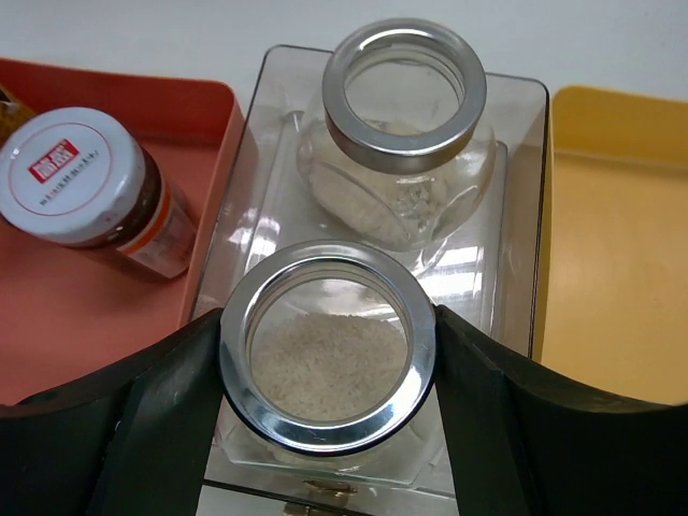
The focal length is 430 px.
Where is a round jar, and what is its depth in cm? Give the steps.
Location: (82, 187)
Edges: (81, 248), (121, 124)
Apparent span = sqrt((121 - 81)**2 + (248 - 124)**2) = 130 px
Physical span ~ 5.7 cm
Depth = focal length * physical span / apparent span = 430 * 5.7 / 130 = 18.9 cm
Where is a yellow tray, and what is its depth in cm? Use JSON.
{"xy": [617, 285], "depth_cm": 25.3}
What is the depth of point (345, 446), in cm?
12.8
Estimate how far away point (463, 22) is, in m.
0.312
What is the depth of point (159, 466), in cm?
9.1
